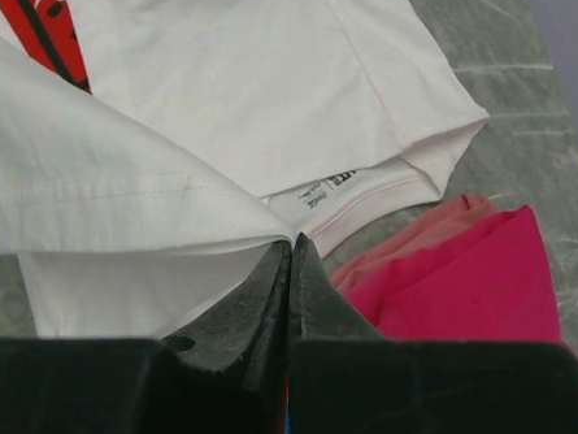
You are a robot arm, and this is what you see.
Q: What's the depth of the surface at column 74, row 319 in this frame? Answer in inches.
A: 11.1
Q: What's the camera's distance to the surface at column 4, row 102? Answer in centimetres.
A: 20.1
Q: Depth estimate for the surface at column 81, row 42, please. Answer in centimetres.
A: 32.2
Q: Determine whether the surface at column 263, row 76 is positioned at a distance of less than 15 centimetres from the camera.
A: Nope
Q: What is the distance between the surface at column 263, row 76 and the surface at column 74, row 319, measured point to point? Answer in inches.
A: 7.8
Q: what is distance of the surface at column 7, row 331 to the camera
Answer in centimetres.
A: 30.7
